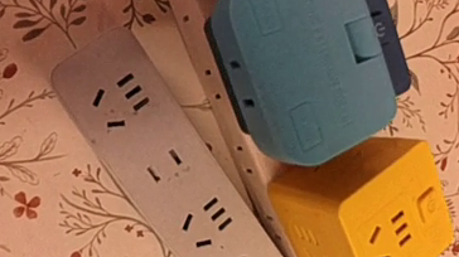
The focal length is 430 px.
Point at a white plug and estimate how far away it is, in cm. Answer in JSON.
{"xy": [110, 88], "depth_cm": 17.6}
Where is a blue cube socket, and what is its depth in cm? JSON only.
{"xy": [293, 35], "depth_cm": 13.0}
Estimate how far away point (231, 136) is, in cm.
22.2
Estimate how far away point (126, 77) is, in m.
0.179
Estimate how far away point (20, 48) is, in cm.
17.8
